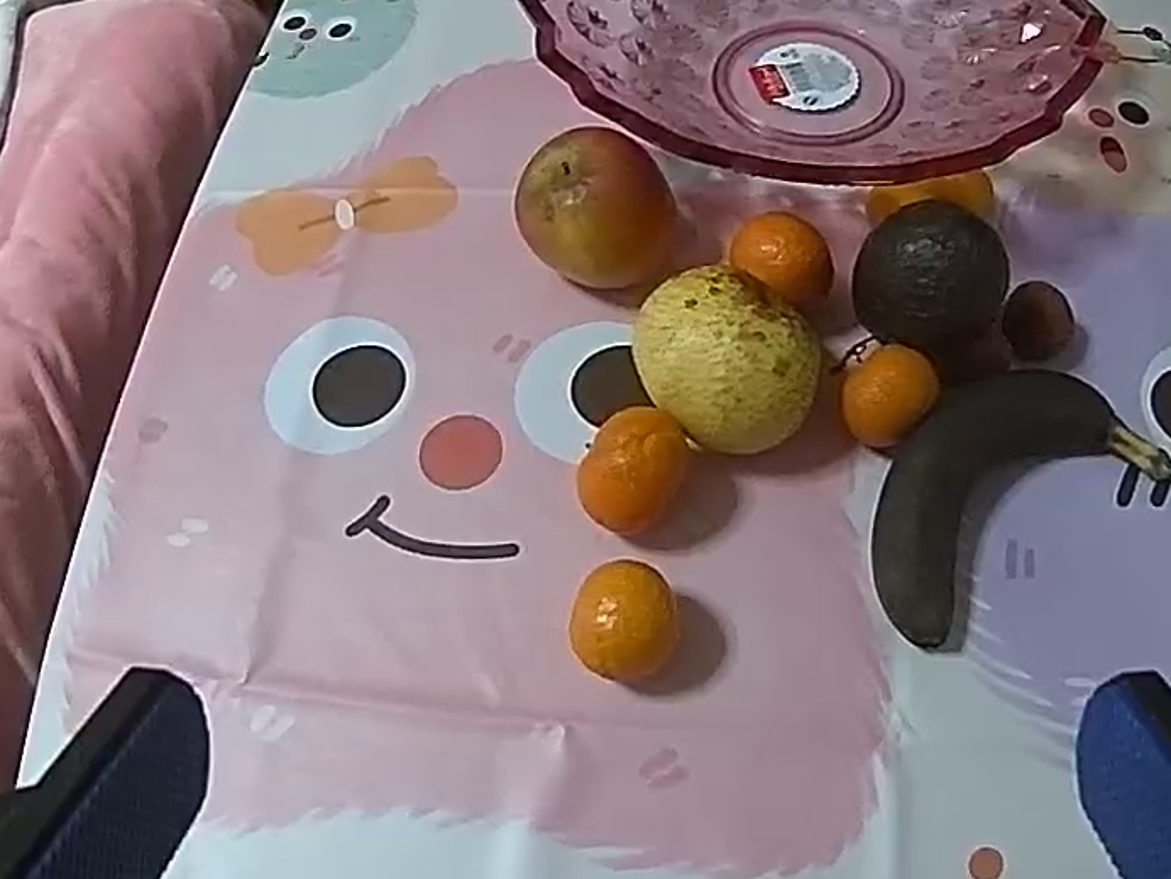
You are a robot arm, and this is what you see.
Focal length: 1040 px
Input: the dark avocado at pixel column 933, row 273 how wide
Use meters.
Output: Approximately 0.057 meters.
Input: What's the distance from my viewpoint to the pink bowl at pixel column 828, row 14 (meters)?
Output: Approximately 0.546 meters.
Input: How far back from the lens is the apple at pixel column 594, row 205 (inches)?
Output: Approximately 16.3 inches.
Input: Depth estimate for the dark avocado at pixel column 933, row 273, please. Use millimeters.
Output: Approximately 363 millimeters.
